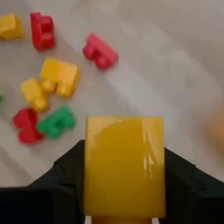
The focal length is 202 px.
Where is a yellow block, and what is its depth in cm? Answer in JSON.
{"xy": [124, 165], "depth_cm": 7.8}
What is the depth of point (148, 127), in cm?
8.1
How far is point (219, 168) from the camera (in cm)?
36.0
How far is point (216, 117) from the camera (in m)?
0.37
